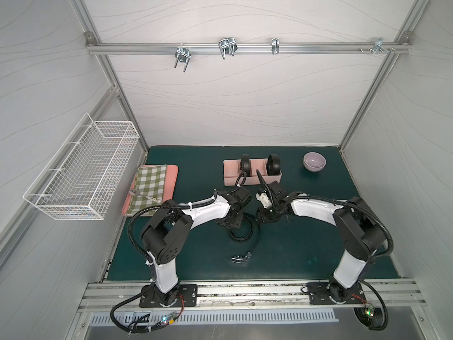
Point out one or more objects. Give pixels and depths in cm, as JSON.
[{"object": "black leather belt", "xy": [244, 165], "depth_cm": 98.5}, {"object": "white cartoon handle spoon", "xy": [134, 192], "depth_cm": 100.1}, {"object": "purple small bowl", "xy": [312, 161], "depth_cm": 113.8}, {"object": "aluminium base rail", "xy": [105, 295], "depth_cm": 76.1}]
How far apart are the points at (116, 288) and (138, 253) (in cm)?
43.3
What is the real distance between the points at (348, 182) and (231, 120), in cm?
71.0
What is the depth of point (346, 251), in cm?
52.5
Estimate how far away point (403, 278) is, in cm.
83.9
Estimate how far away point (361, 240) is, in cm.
48.7
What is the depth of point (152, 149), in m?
1.248
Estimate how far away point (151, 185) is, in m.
1.052
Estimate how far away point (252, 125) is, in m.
1.165
